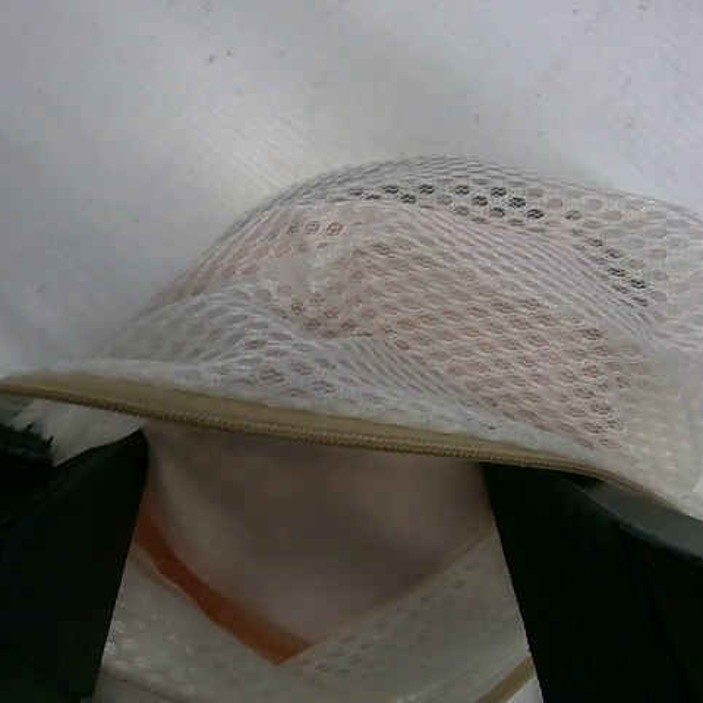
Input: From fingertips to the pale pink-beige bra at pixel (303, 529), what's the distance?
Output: I estimate 2.5 centimetres.
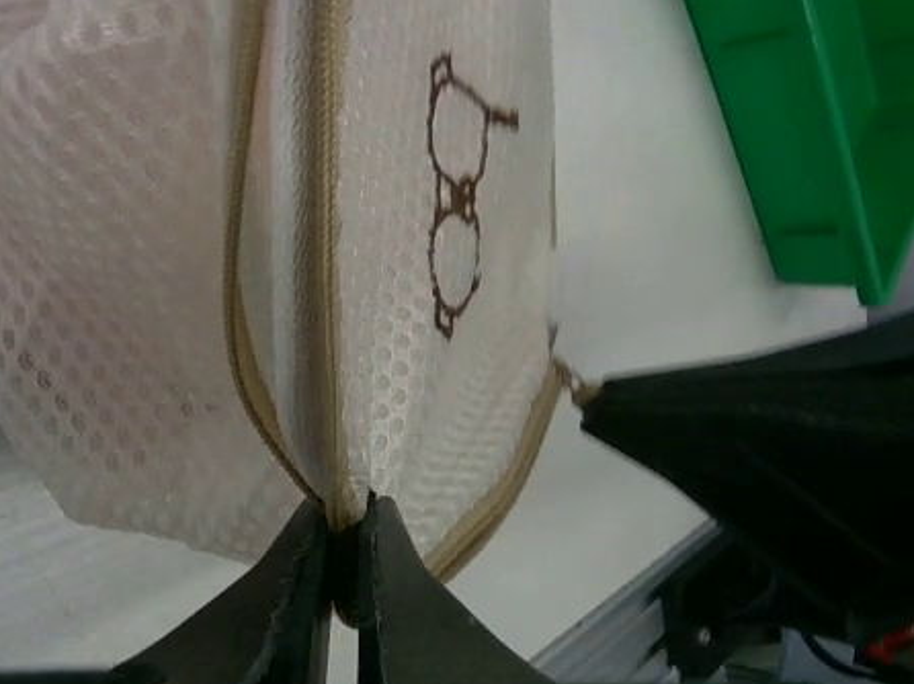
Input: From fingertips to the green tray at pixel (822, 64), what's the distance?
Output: I estimate 37.4 centimetres.
